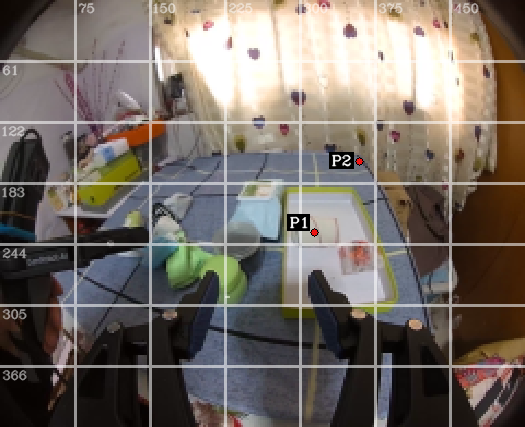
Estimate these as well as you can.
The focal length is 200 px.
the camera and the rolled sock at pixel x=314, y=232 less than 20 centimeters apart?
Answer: Nope
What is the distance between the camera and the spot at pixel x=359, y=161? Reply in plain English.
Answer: That's 59.1 centimeters.
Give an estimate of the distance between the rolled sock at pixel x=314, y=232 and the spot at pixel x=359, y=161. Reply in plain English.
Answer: roughly 43.1 centimeters
